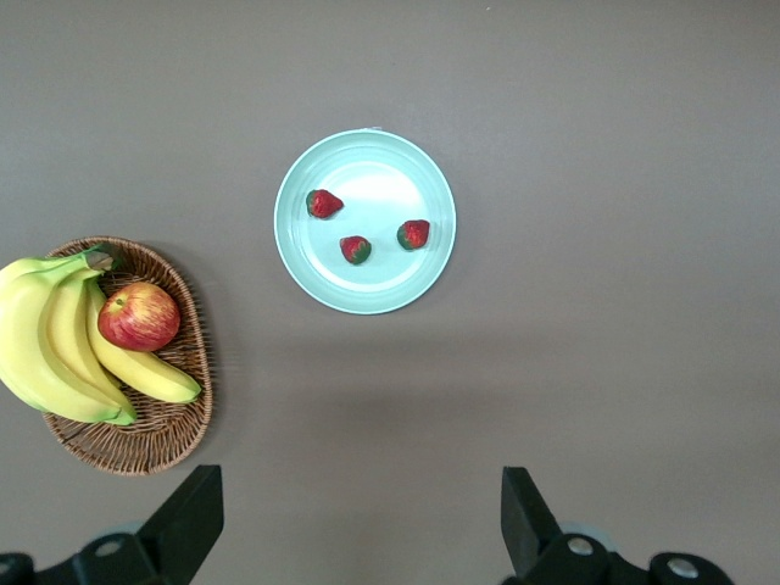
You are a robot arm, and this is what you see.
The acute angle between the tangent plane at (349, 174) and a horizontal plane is 3°.
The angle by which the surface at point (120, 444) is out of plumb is 59°.
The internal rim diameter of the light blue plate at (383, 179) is 19 cm.
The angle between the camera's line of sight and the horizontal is 83°.
